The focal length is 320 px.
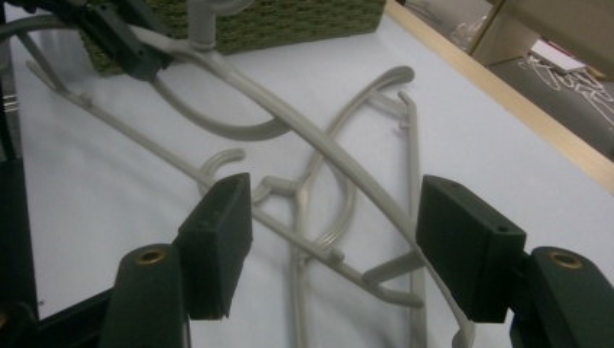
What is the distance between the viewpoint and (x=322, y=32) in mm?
429

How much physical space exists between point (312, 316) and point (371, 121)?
216 mm

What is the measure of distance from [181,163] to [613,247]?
15.81 inches

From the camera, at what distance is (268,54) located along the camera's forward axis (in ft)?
1.299

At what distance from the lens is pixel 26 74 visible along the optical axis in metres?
0.311

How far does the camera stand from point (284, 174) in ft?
0.938

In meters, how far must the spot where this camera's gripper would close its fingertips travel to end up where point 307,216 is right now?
0.154

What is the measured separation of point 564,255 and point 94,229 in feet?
0.872

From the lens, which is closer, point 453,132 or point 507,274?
point 507,274

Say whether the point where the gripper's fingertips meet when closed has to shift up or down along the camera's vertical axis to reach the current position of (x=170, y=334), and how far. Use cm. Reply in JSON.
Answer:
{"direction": "down", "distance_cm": 1.8}

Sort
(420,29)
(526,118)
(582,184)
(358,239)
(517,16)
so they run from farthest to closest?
(517,16), (420,29), (526,118), (582,184), (358,239)

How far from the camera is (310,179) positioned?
28.3cm

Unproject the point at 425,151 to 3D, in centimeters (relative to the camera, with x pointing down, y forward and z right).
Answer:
(-2.4, 33.3, 12.5)

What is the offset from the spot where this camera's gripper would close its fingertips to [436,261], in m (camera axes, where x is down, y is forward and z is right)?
(0.019, -0.021, 0.029)

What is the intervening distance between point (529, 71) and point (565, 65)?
26.9 cm

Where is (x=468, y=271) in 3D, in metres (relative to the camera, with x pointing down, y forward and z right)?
(0.024, 0.077, 0.040)

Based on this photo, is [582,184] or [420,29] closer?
[582,184]

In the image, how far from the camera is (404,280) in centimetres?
24.1

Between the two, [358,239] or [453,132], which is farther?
[453,132]

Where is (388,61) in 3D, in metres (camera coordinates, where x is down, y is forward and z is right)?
(-0.154, 0.431, 0.113)

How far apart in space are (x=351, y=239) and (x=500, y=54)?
2.097 meters

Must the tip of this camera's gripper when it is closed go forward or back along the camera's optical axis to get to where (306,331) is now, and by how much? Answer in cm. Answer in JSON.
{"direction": "forward", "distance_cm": 9.5}

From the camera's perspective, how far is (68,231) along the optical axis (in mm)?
225

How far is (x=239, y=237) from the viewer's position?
0.086 meters

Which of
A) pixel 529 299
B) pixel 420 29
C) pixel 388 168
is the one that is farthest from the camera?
pixel 420 29

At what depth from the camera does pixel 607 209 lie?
31.9 cm

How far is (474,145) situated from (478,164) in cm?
2.8
